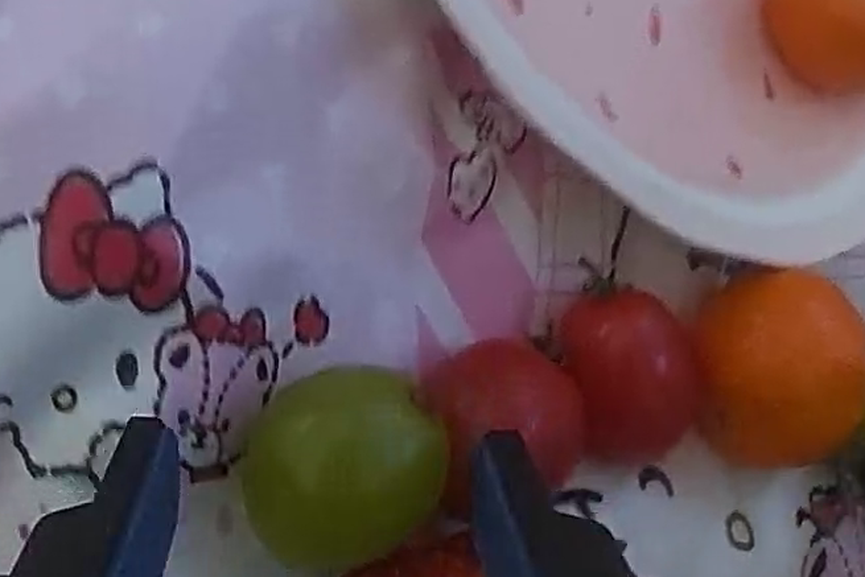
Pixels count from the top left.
Operator: Suppose an object were set at the exact midpoint of the green fruit at (341, 469) and the orange fruit at (781, 338). Would it show up right of the green fruit at (341, 469) in the image?
A) no B) yes
Robot: B)
Operator: As a diptych made by cutting this image in two, which panel omits the orange fruit at (781, 338), right or left?
A) left B) right
Robot: A)
Operator: Scanning upward from the bottom edge of the image, which of the green fruit at (341, 469) or the orange fruit at (781, 338) do you hit last?
A) the green fruit B) the orange fruit
Robot: B)
